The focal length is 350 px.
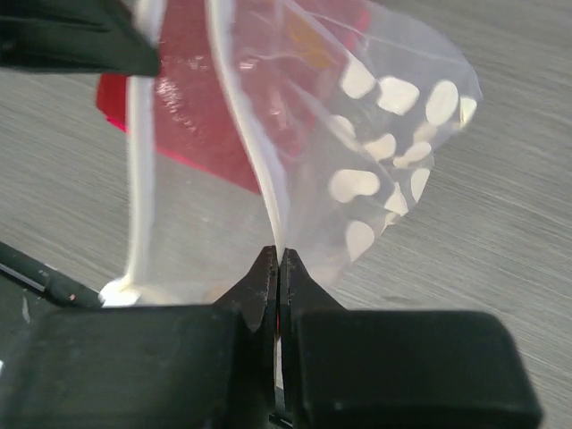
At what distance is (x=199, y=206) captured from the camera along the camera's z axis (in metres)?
0.393

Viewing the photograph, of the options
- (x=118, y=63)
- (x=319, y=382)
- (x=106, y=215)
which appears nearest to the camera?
(x=319, y=382)

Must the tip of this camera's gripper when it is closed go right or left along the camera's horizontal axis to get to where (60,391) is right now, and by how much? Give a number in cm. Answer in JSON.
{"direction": "left", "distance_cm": 1.7}

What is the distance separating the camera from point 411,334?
0.033m

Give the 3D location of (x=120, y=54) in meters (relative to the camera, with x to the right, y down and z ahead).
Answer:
(-0.093, -0.089, 0.193)

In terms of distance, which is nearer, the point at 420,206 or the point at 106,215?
the point at 420,206

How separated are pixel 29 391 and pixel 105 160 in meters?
0.434

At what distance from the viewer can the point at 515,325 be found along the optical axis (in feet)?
1.143

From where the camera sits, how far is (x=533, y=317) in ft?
1.133

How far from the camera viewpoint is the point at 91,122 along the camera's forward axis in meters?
0.411

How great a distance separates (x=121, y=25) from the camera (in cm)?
18.4

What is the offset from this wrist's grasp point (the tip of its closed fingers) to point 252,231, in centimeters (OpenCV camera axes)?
(-3.6, 0.2, 23.8)

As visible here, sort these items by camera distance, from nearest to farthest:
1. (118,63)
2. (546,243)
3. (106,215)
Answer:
(118,63)
(546,243)
(106,215)

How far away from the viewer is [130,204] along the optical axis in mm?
409

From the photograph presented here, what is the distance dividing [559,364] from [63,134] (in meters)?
0.597

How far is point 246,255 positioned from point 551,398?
13.48 inches

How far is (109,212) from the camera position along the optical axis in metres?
0.415

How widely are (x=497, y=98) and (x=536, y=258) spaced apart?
16.2 centimetres

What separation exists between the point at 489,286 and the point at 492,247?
4.0 centimetres

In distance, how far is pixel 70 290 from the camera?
0.439m

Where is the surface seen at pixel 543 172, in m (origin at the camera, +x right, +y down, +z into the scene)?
(0.249, -0.041, 0.336)

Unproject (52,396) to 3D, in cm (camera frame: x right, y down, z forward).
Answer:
(-2.0, 1.6, 3.0)

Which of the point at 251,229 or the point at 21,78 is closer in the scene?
the point at 251,229

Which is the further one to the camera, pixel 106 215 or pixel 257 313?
pixel 106 215

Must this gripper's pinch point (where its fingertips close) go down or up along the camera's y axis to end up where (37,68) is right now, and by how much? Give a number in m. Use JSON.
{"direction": "up", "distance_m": 0.090}

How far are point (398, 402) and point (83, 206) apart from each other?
0.467 meters

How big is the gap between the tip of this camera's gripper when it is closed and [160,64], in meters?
0.142
